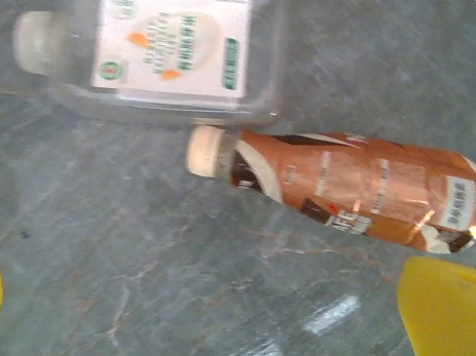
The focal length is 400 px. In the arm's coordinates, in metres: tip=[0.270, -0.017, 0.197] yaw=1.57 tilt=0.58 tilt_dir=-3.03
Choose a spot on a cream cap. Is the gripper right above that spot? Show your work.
Cream cap: pixel (207, 137)
Going straight down, the gripper lands at: (218, 207)
Error right in the picture ≈ -0.005 m
Error up in the picture ≈ 0.045 m
Picture right, in the arm's axes = (cos(yaw), sin(yaw)) = (cos(1.57), sin(1.57)) = (0.001, 1.000)
Picture up, in the arm's axes = (-sin(yaw), cos(yaw)) = (-1.000, 0.001)
Move = error right × picture right + error up × picture up = -0.005 × (0.001, 1.000) + 0.045 × (-1.000, 0.001) = (-0.045, -0.005) m
New position = tip + move = (0.270, -0.017) + (-0.045, -0.005) = (0.225, -0.022) m
Length of the move = √((-0.045)² + (-0.005)²) = 0.045 m
Lined up (within 0.02 m)? 0.045 ≥ 0.02, so no
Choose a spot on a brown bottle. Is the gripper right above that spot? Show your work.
Brown bottle: pixel (418, 198)
Going straight down, the gripper lands at: (218, 207)
Error right in the picture ≈ 0.107 m
Error up in the picture ≈ 0.010 m
Picture right, in the arm's axes = (cos(yaw), sin(yaw)) = (cos(1.57), sin(1.57)) = (0.001, 1.000)
Picture up, in the arm's axes = (-sin(yaw), cos(yaw)) = (-1.000, 0.001)
Move = error right × picture right + error up × picture up = 0.107 × (0.001, 1.000) + 0.010 × (-1.000, 0.001) = (-0.010, 0.107) m
New position = tip + move = (0.270, -0.017) + (-0.010, 0.107) = (0.260, 0.090) m
Length of the move = √((-0.010)² + 0.107²) = 0.107 m
Lined up (within 0.02 m)? 0.107 ≥ 0.02, so no
